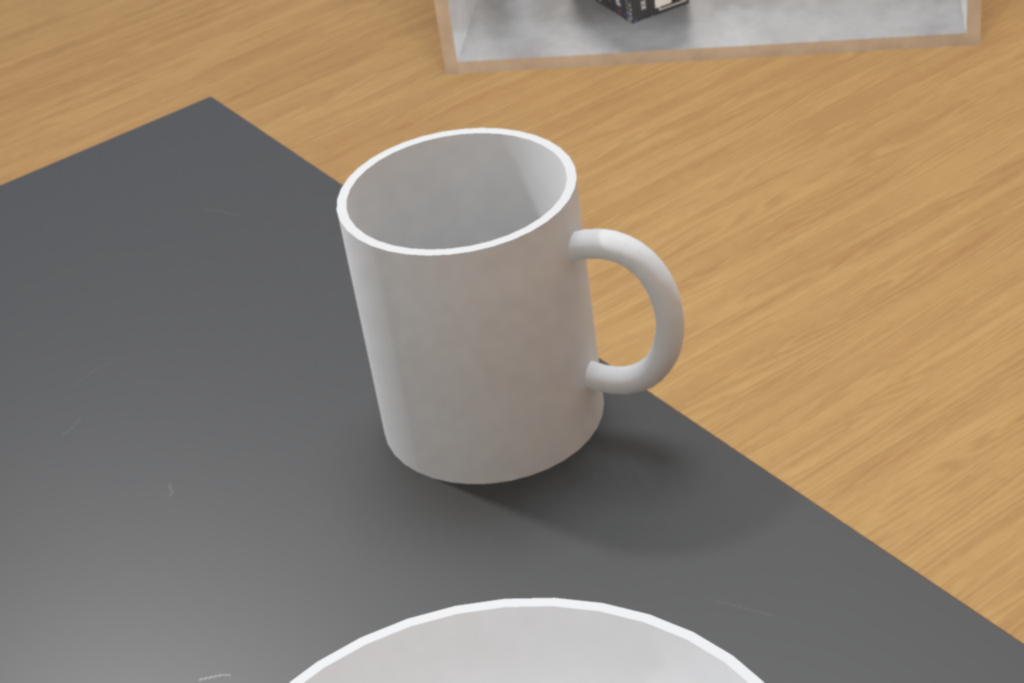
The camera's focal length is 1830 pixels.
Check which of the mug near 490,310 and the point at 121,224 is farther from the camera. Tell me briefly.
The point at 121,224 is more distant.
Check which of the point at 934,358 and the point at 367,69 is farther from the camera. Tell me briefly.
The point at 367,69 is more distant.
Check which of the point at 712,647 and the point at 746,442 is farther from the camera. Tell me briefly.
The point at 746,442 is more distant.
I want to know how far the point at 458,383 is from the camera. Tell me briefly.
That's 623 mm.
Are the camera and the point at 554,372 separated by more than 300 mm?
Yes
